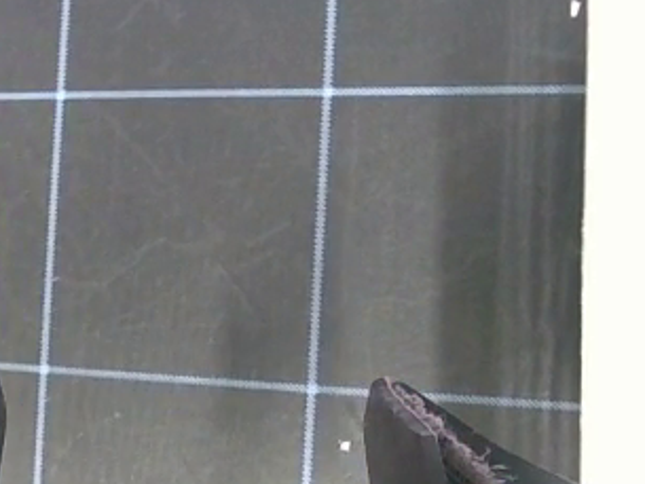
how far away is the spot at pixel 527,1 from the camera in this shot Somewhere near 30.8 centimetres.
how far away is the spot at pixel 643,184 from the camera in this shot Somewhere near 19.2 centimetres.
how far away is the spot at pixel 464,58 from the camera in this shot Somewhere near 30.8 centimetres.
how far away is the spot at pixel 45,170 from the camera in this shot Somewhere near 31.7 centimetres.
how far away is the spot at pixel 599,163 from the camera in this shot Somewhere near 19.5 centimetres.
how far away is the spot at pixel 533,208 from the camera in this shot Somewhere near 30.0 centimetres.
